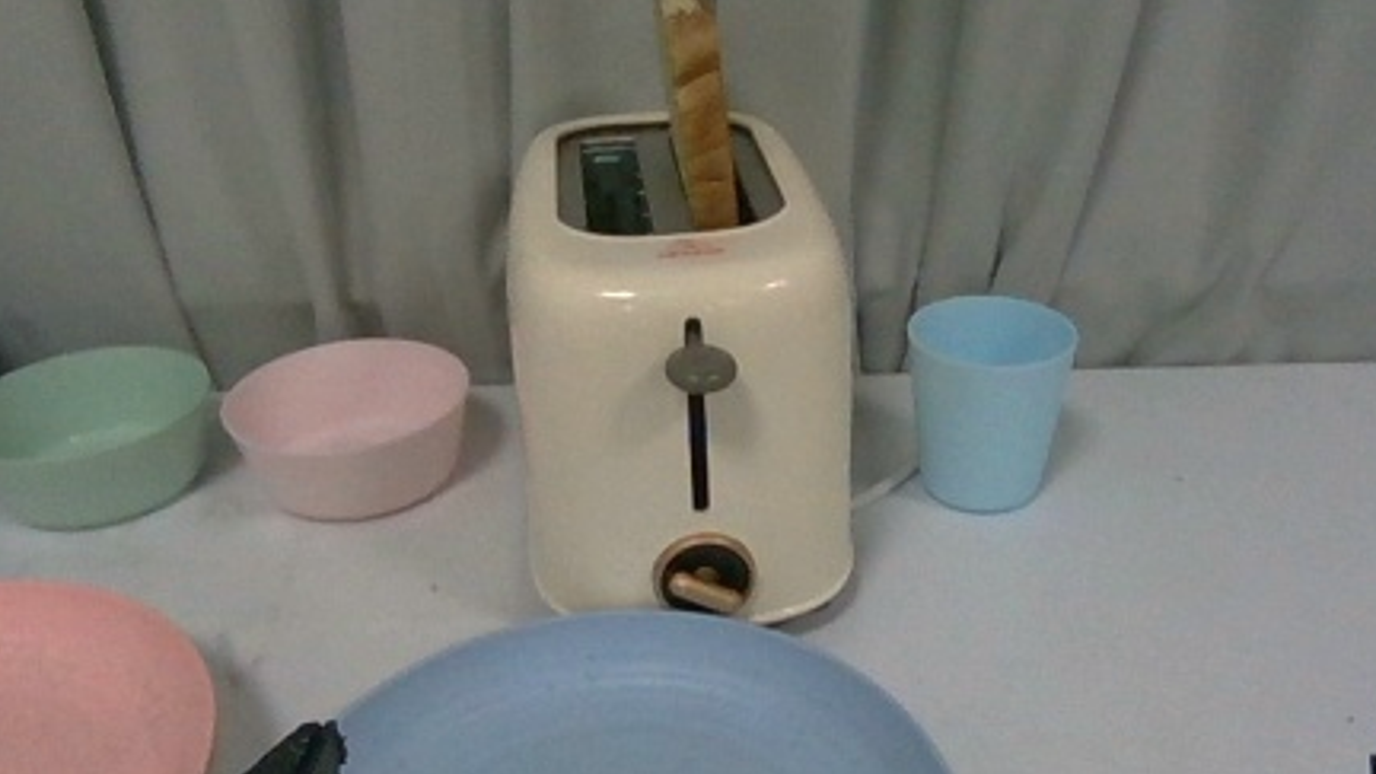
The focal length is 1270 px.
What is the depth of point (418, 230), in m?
0.644
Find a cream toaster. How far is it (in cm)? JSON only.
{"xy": [680, 348], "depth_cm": 44.8}
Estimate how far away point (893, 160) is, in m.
0.621
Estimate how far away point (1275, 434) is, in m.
0.665
